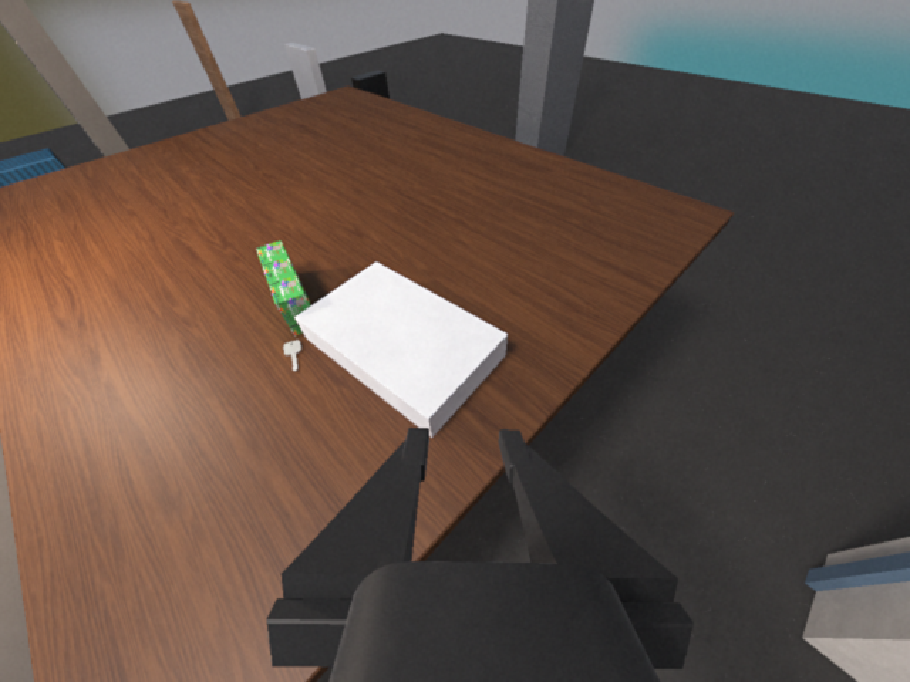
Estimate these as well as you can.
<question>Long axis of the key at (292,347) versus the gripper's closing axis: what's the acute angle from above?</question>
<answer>68 deg</answer>
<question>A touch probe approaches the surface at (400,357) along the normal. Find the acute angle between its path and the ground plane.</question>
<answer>90 deg</answer>
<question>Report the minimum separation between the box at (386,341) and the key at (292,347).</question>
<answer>1 cm</answer>
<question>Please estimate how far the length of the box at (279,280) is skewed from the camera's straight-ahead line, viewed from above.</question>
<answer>27 deg</answer>
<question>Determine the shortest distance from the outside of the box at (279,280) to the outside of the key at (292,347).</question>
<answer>1 cm</answer>
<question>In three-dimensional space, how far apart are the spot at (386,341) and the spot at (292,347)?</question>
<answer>16 cm</answer>
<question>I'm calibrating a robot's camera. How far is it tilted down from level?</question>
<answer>50 deg</answer>
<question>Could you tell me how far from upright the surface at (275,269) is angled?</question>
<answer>90 deg</answer>
